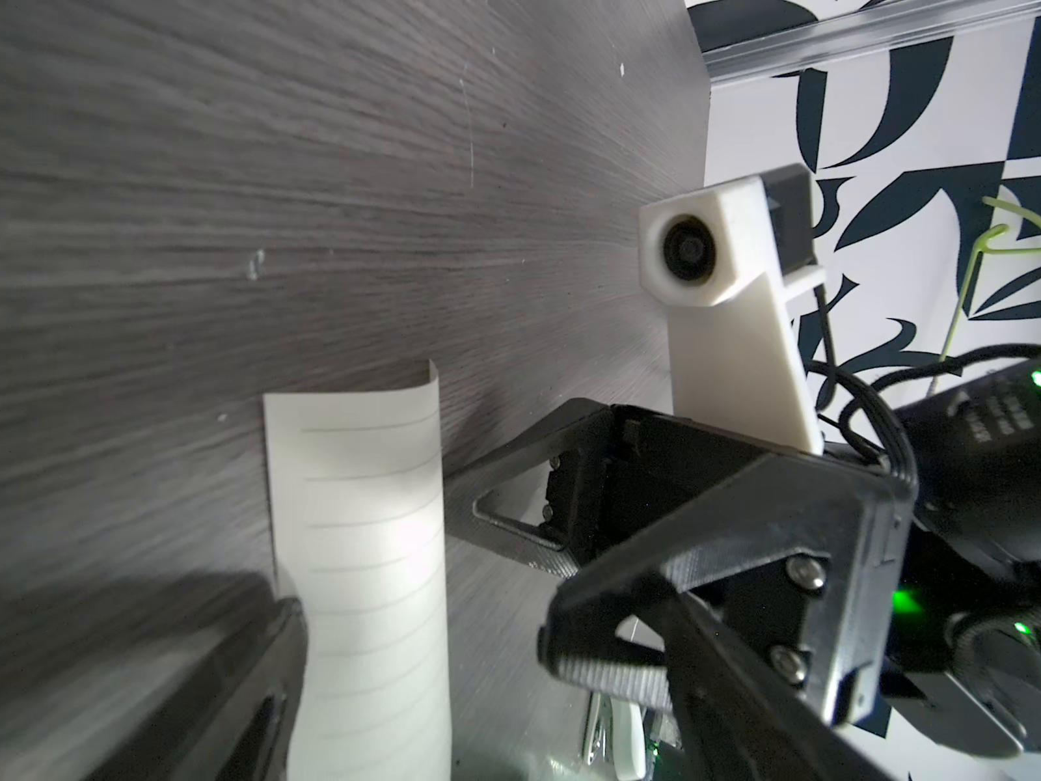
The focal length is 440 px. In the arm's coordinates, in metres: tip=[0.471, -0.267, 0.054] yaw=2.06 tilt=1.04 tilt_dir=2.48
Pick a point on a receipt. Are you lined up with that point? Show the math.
Receipt: pixel (360, 541)
Where the gripper would land, going straight down: (393, 586)
Error right in the image ≈ -0.007 m
Error up in the image ≈ 0.013 m
Image right, in the arm's axes = (cos(yaw), sin(yaw)) = (cos(2.06), sin(2.06)) = (-0.470, 0.883)
Image up, in the arm's axes = (-sin(yaw), cos(yaw)) = (-0.883, -0.470)
Move = error right × image right + error up × image up = -0.007 × (-0.470, 0.883) + 0.013 × (-0.883, -0.470) = (-0.008, -0.012) m
Goal = tip + move = (0.471, -0.267) + (-0.008, -0.012) = (0.463, -0.279) m
Distance to move = √((-0.008)² + (-0.012)²) = 0.014 m
Lined up (within 0.02 m)? 0.014 < 0.02, so yes
